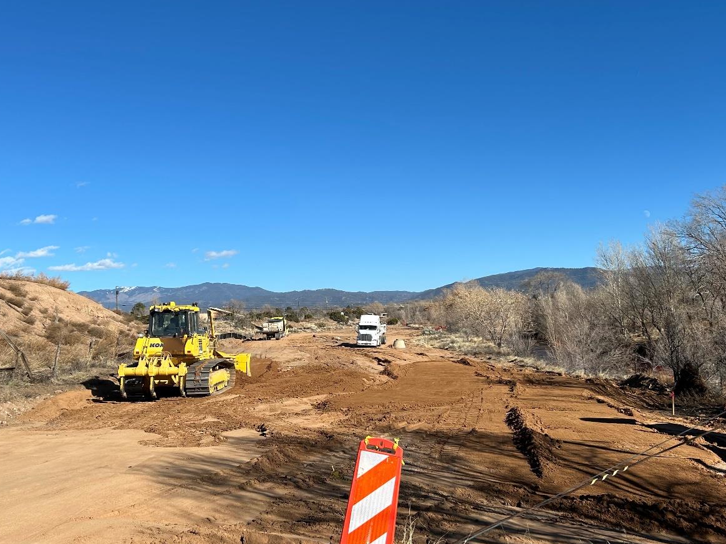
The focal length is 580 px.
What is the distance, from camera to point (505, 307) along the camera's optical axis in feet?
165

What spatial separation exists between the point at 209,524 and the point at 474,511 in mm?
3313

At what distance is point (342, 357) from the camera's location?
31.8 meters

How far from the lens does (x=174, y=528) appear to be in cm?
625

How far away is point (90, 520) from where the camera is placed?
21.2 feet

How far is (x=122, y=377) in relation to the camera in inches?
668

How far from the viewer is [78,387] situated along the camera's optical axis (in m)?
18.4

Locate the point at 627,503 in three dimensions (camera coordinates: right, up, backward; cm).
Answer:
(343, -303, -763)

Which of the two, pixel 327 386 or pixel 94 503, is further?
pixel 327 386

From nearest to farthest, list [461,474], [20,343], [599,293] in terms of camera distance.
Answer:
[461,474]
[20,343]
[599,293]

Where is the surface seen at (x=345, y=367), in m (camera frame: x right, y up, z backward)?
(-0.90, -4.73, -27.96)

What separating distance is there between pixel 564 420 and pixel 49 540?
11.8 meters

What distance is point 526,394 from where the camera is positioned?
1932 cm

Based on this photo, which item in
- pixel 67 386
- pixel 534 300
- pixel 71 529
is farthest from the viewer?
pixel 534 300

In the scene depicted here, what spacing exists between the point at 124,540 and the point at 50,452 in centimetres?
582

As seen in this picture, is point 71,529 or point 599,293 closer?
point 71,529

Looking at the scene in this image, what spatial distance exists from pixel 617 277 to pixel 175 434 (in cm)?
2644

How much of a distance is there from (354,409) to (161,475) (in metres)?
8.08

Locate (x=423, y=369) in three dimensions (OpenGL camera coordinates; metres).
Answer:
(2.92, -4.82, -28.16)

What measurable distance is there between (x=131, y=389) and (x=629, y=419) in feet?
46.1

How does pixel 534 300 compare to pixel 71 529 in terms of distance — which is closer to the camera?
pixel 71 529

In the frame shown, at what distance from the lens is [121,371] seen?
16.9 meters

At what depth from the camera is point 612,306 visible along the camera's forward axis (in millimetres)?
31940
